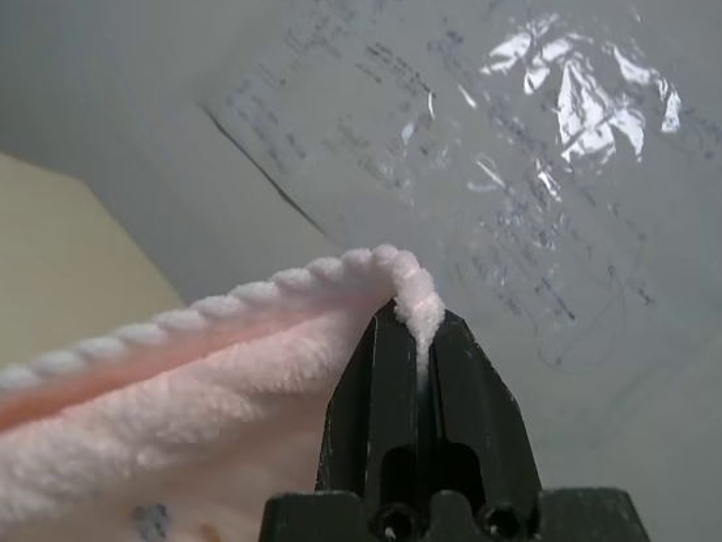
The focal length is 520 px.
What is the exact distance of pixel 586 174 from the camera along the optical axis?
1.25 m

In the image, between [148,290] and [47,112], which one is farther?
[47,112]

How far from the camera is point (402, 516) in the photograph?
67mm

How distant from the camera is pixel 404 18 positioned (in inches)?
51.50

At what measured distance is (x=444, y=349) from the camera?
10.5 centimetres

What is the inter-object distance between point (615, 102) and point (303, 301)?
134.4 cm

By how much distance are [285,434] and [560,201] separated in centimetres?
124.1

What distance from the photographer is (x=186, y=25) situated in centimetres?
138.5

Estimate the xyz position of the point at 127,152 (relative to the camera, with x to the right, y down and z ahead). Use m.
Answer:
(-0.639, -0.325, 1.397)

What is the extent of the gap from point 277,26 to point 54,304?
98.8 cm

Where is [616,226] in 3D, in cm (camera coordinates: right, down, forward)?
(61.9, -10.7, 123.7)

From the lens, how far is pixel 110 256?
0.94 m

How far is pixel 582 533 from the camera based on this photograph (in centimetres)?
6.1

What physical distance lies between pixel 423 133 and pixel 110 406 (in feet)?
4.08

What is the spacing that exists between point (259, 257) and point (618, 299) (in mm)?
899

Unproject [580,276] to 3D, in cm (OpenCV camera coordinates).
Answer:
(53.3, 1.3, 124.3)

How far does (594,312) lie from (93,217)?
3.750 feet

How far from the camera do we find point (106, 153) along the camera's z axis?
1404mm

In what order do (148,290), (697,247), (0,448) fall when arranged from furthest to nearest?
(697,247) → (148,290) → (0,448)

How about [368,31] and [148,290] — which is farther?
[368,31]

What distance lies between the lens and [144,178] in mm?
1388

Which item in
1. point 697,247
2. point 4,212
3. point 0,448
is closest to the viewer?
point 0,448

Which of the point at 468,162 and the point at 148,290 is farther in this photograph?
the point at 468,162
